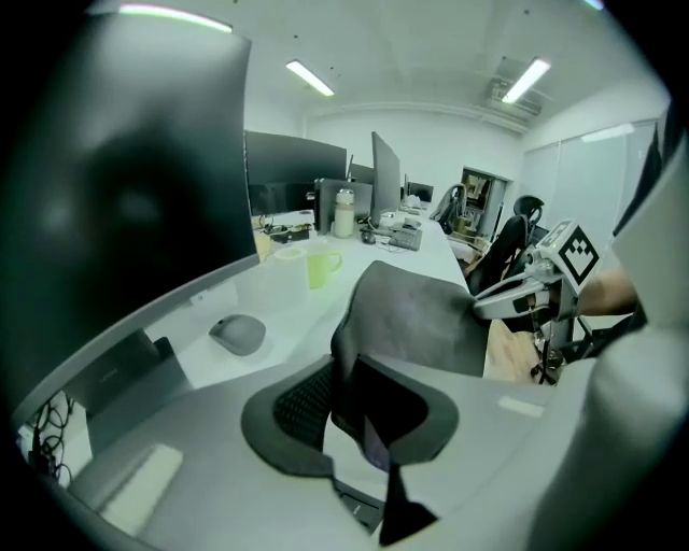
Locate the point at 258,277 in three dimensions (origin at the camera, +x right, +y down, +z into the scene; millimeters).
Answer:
(-147, 5, 259)

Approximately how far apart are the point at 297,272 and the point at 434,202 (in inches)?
152.20

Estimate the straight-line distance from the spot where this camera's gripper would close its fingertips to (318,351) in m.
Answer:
0.139

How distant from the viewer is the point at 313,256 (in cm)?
32.9

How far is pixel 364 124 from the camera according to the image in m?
2.887

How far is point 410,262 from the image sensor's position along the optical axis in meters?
0.539

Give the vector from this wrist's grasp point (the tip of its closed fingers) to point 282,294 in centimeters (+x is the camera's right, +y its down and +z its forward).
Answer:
(-12.4, -1.5, 18.2)

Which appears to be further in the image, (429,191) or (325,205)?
(429,191)

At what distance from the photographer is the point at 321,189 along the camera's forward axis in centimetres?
61.5

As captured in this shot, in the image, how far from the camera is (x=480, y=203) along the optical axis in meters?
2.894

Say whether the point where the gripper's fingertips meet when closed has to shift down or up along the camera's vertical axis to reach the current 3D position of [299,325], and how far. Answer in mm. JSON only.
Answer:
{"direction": "down", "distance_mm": 37}

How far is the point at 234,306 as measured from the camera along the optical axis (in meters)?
0.296

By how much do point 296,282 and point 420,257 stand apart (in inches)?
18.85

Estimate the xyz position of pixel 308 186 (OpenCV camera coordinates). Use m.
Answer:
(-0.189, -0.462, 0.784)

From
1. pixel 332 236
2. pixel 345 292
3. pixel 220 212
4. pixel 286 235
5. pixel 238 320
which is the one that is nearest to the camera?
pixel 220 212

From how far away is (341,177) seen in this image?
0.921m

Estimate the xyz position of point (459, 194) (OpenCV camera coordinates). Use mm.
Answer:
(1170, -816, 1351)

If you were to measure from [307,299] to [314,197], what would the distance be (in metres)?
0.511

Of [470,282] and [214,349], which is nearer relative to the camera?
[214,349]

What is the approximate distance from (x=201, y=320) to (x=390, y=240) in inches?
27.03

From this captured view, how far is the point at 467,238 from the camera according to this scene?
332.8 cm

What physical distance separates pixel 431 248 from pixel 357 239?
34.2cm

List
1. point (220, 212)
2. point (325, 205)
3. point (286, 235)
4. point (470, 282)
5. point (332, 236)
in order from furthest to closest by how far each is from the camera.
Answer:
point (470, 282) → point (332, 236) → point (325, 205) → point (286, 235) → point (220, 212)

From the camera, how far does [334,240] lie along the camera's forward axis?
687 mm

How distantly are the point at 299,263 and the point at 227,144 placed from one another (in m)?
0.209

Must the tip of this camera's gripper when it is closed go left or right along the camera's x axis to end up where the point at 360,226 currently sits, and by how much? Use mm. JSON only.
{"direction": "right", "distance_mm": 87}

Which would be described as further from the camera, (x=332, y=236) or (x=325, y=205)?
(x=332, y=236)
